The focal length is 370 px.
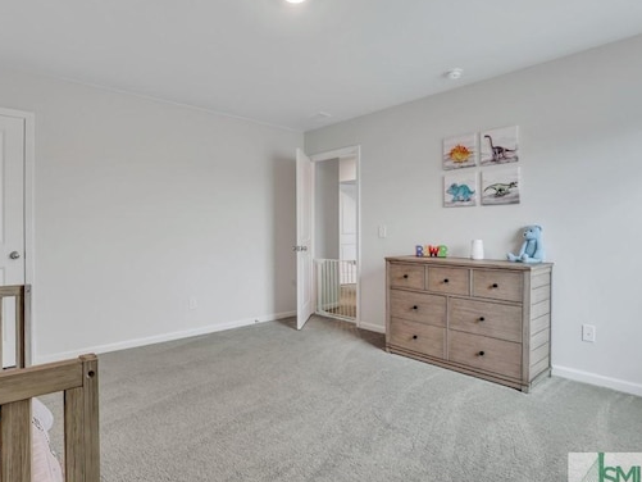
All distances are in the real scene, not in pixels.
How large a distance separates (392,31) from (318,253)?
3520 millimetres

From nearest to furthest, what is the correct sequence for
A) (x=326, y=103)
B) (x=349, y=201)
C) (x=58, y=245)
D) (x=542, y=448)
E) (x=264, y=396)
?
1. (x=542, y=448)
2. (x=264, y=396)
3. (x=58, y=245)
4. (x=326, y=103)
5. (x=349, y=201)

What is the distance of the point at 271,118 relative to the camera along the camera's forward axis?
165 inches

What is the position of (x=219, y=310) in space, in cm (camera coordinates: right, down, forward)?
(-111, 76, 397)

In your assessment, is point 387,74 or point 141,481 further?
point 387,74

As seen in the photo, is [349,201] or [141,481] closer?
[141,481]

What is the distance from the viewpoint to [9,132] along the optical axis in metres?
2.65

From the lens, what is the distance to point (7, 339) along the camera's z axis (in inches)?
107

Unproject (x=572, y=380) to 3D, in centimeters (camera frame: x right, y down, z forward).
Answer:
(178, 99, 285)

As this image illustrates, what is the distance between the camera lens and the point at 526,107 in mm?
3025

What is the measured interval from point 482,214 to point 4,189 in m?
3.82

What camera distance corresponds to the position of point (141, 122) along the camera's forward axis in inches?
132

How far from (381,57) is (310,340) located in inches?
101

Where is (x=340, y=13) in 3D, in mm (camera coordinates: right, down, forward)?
(104, -1328, 2168)

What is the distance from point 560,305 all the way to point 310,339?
209 cm

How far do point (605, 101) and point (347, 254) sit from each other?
4240mm

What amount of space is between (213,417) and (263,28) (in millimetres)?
2381

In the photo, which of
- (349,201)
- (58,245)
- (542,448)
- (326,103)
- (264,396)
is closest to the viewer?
(542,448)

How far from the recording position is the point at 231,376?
9.05ft

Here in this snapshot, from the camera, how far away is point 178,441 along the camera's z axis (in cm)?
191

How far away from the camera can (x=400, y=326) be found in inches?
131

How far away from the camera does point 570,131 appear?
283 cm

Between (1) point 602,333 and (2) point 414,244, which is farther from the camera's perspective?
(2) point 414,244
